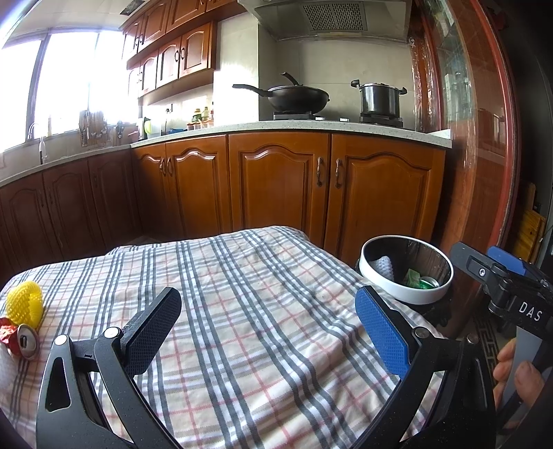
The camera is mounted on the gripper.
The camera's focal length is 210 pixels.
- estimated 3D distance, pixel [265, 64] to pixel [204, 163]: 73.9cm.
- d(pixel [394, 324], the wok at [294, 96]): 101.9cm.
- plaid-covered table visible: YES.
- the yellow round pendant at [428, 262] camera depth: No yellow round pendant visible.
